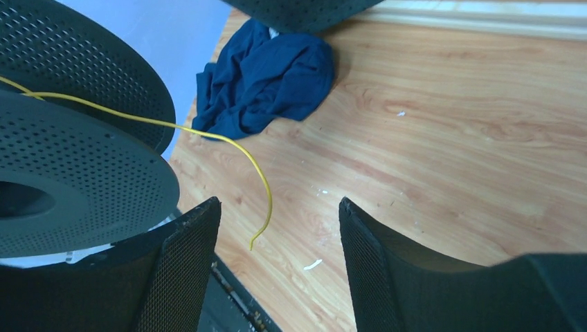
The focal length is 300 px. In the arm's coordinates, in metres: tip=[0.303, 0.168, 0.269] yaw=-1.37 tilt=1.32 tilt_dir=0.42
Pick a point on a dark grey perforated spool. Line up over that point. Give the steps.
Dark grey perforated spool: at (64, 57)
Going straight down, the gripper lands at: (430, 245)
Offset right in the picture ≈ -0.106 m
Offset up in the picture ≈ 0.093 m
Picture right, in the arm's axes = (cos(yaw), sin(yaw)) = (cos(-1.37), sin(-1.37)) = (0.199, -0.980)
Picture up, in the arm's axes = (-sin(yaw), cos(yaw)) = (0.980, 0.199)
Move = offset right · picture right + offset up · picture up = -0.106 · (0.199, -0.980) + 0.093 · (0.980, 0.199) = (0.070, 0.122) m
Goal = tip + move = (0.303, 0.168) + (0.070, 0.122) = (0.373, 0.290) m
Distance to move = √(0.070² + 0.122²) = 0.141 m
Already lined up (within 0.02 m)? 0.141 ≥ 0.02, so no
